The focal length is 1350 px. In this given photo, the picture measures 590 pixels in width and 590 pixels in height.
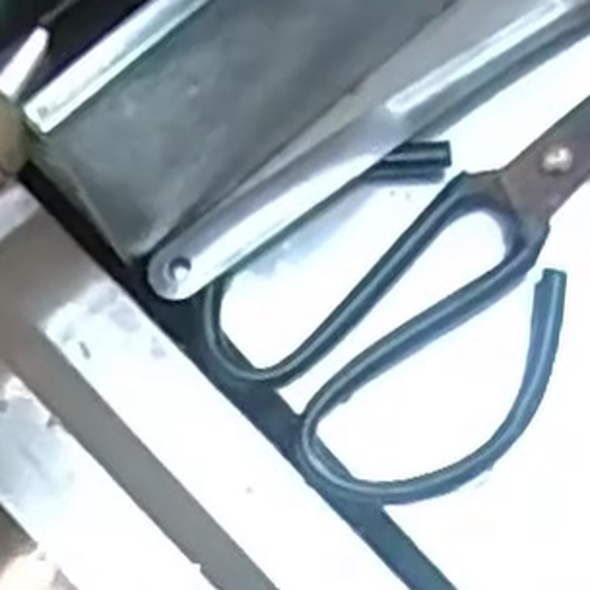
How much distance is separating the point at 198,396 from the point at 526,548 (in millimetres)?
158

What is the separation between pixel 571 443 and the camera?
50.1 cm

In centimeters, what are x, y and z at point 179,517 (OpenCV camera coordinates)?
(-3.4, 6.5, 39.6)

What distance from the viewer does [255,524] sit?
393 millimetres

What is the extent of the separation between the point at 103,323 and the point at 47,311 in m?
0.02

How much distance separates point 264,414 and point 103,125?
0.09m

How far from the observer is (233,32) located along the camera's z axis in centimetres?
39.7

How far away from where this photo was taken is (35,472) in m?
0.41

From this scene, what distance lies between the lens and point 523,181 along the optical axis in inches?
15.61

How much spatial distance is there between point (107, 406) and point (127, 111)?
8.6 centimetres

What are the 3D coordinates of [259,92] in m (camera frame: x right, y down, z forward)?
(-0.010, -0.060, 0.405)

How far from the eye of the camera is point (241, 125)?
406 mm

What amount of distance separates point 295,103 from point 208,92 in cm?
2.8

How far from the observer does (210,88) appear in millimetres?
398

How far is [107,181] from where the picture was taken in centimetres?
39.2

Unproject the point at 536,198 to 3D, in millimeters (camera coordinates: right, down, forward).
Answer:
(71, -28, 396)

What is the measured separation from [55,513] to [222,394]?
6.2 cm

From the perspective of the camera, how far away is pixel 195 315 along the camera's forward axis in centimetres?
40.0
